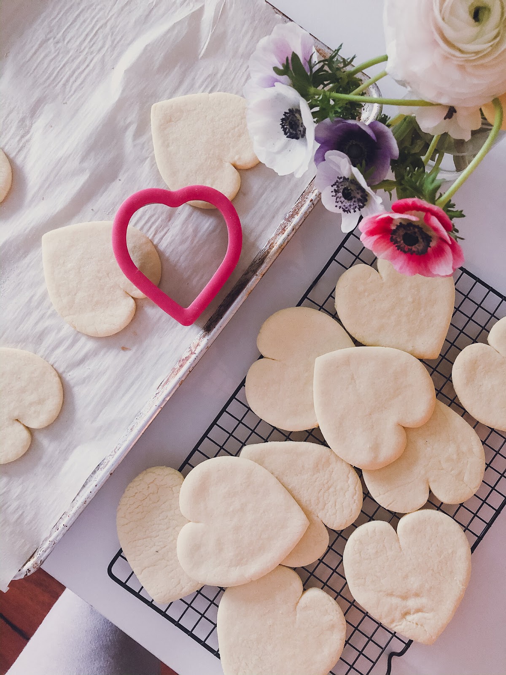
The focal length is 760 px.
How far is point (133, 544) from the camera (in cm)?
52.1
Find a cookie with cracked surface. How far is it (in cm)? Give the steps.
Position in the image: (154, 533)
Edges: (146, 469), (165, 601)
Span in the image = √((165 - 146)² + (601 - 469)²) = 133 px
Actual span ≈ 9.2 cm
Distance from the camera = focal length · actual span / span in the image = 760 · 9.2 / 133 = 52.6 cm
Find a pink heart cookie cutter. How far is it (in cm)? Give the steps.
Position in the image: (175, 202)
Edges: (160, 187), (197, 317)
Span in the image = √((197 - 160)² + (317 - 187)²) = 135 px
Actual span ≈ 8.8 cm
Distance from the camera = focal length · actual span / span in the image = 760 · 8.8 / 135 = 49.5 cm
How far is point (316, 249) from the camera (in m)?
0.539
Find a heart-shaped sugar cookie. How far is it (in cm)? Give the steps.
Position in the image: (409, 572)
Edges: (356, 530), (455, 609)
Span in the image = √((455 - 356)² + (609 - 530)²) = 127 px
Actual span ≈ 8.5 cm
Distance from the camera = focal length · actual span / span in the image = 760 · 8.5 / 127 = 50.9 cm
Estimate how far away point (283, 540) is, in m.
0.506
